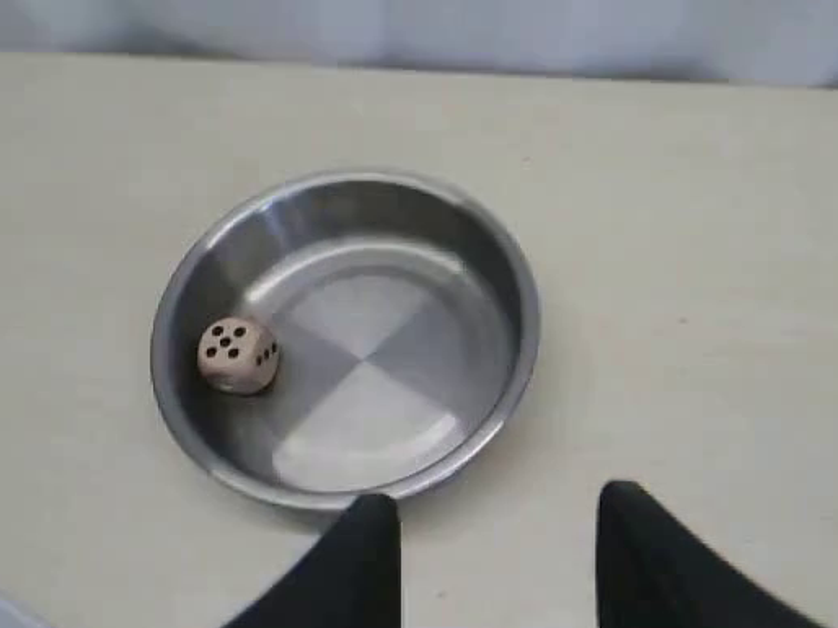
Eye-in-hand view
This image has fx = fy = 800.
Estimate the die seen at [237, 351]'s real width, not how big it looks in the image.
Options: 120 millimetres | 37 millimetres | 21 millimetres | 67 millimetres
37 millimetres
What depth would a depth sensor at the camera report for the bowl seen at [393, 292]?
Options: 898 millimetres | 424 millimetres | 1307 millimetres | 617 millimetres
424 millimetres
distance camera the die seen at [237, 351]
Options: 390 millimetres | 621 millimetres | 990 millimetres
390 millimetres
